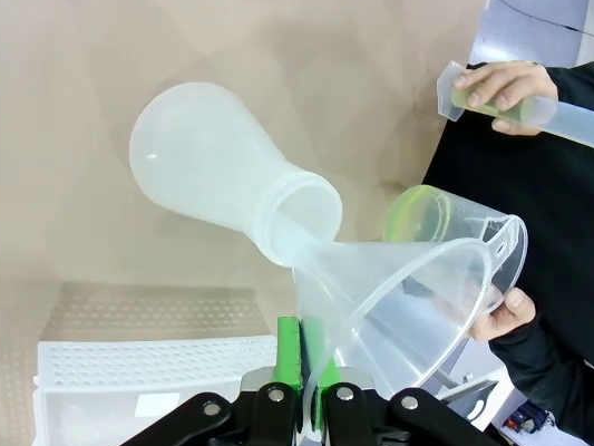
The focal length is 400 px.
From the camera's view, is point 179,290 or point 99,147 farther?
point 179,290

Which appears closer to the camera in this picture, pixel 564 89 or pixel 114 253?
pixel 114 253

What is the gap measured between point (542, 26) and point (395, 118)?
2501mm

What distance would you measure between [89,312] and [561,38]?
3.157 meters

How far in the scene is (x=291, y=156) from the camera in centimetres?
37.7

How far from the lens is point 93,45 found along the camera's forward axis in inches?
9.59

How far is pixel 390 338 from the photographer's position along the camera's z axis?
16.9 centimetres

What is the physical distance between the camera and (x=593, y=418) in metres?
0.433

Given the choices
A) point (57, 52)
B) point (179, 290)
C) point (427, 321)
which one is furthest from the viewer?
point (179, 290)

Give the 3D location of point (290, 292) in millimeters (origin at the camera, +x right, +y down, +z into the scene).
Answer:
(-7, 78, 446)

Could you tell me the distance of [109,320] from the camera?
1.092 ft

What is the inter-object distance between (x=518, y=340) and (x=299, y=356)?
1.417 feet

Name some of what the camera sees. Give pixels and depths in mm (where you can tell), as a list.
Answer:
- solutions [415,211]: 365 mm
- clear funnel [398,306]

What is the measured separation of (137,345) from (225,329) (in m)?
0.099

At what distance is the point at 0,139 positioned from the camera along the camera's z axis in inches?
9.02

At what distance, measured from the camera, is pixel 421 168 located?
490 mm

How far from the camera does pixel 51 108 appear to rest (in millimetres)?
244

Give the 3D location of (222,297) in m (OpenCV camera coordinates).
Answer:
(-0.075, 0.074, 0.396)
